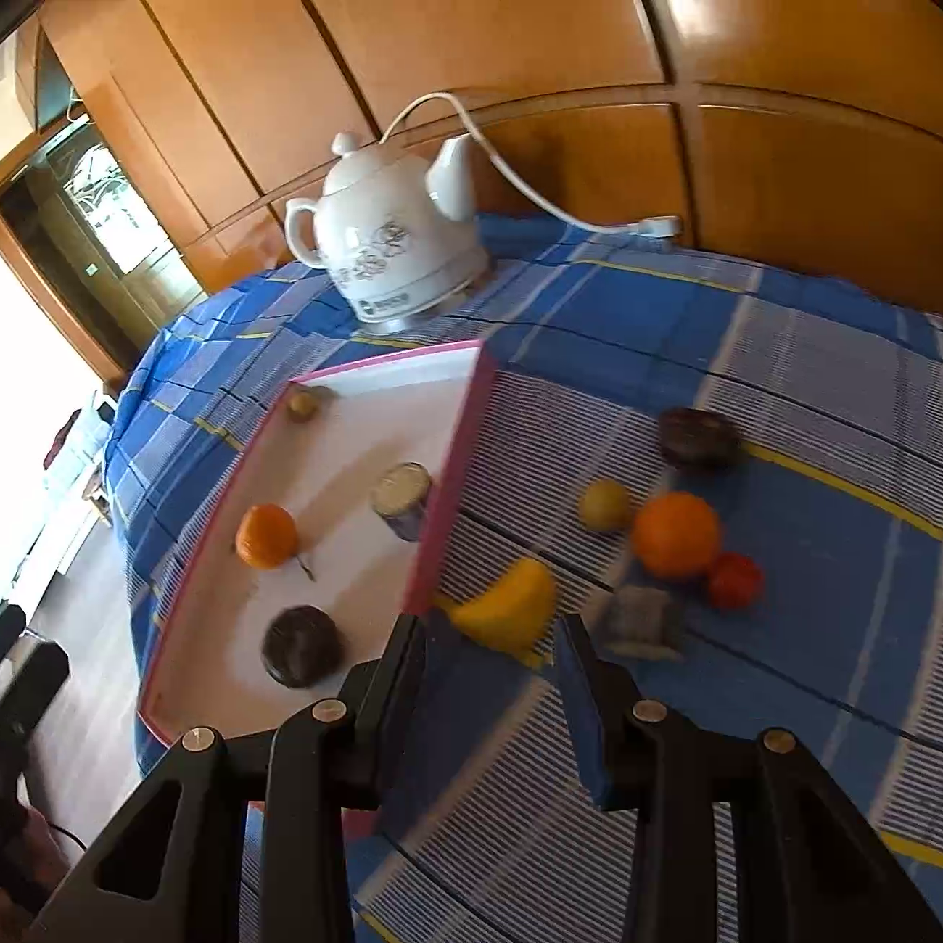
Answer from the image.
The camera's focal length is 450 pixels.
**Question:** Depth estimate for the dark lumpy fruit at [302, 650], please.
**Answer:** 8 inches

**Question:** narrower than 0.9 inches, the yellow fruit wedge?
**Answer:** Nope

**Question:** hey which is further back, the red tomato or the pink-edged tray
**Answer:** The pink-edged tray

